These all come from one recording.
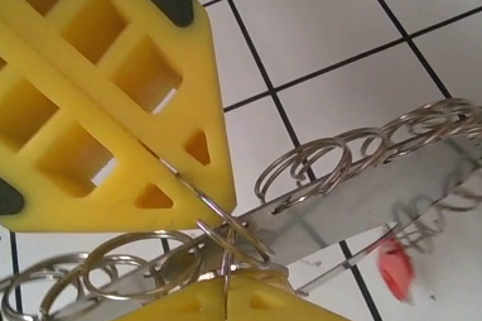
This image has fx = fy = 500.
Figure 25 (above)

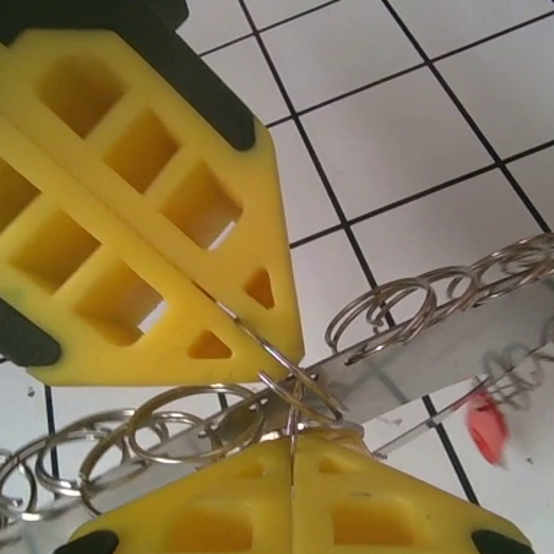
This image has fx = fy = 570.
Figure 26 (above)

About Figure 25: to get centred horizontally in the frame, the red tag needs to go left.
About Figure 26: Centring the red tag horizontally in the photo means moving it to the left.
